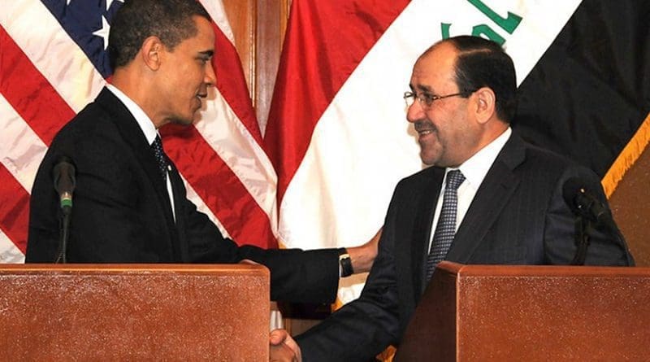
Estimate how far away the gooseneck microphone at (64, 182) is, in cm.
205.1
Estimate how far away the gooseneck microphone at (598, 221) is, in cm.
215.2
